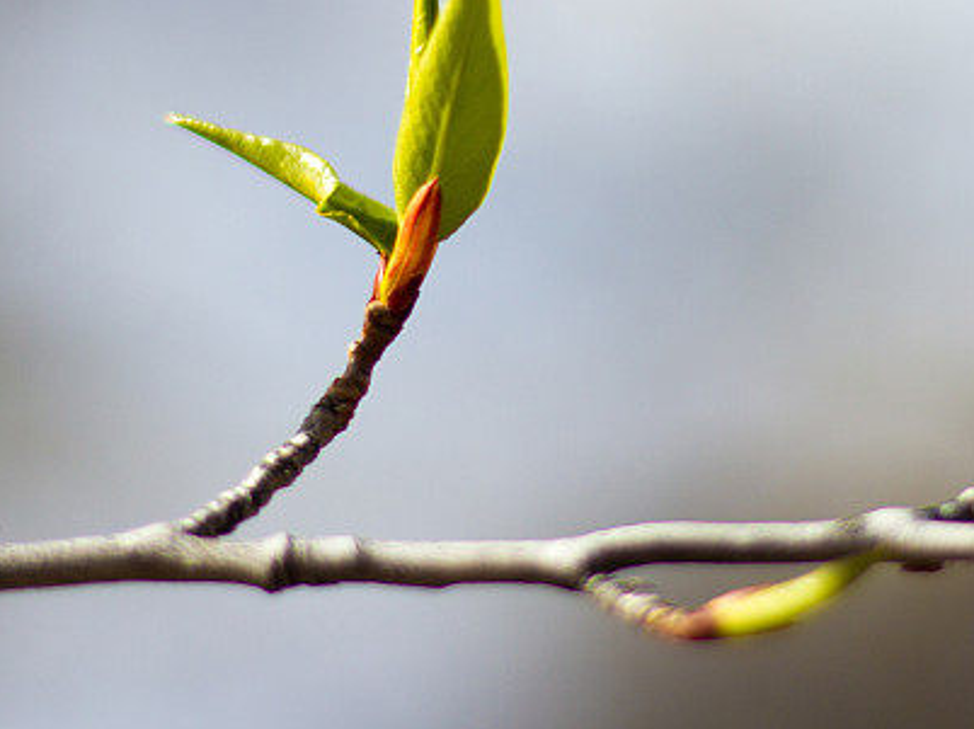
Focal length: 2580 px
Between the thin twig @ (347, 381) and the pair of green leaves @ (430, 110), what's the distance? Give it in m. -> 0.030
